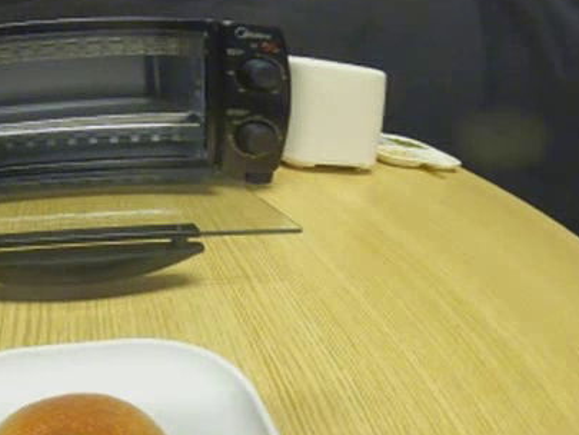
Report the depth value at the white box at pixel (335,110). 50.1 cm.
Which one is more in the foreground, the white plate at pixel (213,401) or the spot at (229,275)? The white plate at pixel (213,401).
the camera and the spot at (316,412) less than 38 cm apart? Yes.
